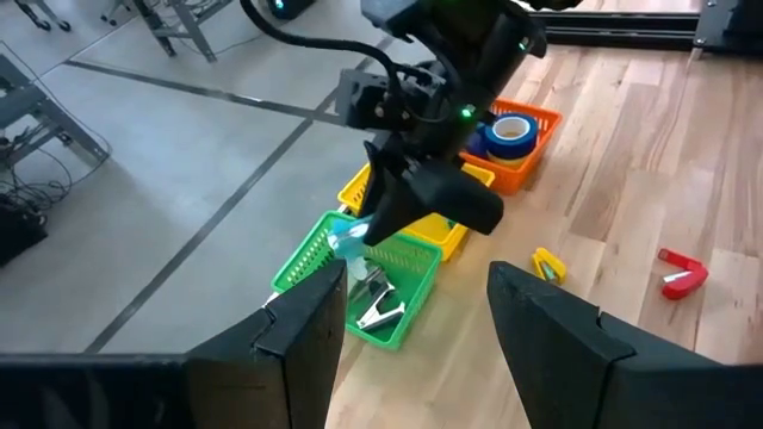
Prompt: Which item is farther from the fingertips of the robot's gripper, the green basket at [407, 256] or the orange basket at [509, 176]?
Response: the orange basket

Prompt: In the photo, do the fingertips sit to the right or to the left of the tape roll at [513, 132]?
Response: left

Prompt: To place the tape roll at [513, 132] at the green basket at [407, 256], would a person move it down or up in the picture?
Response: down

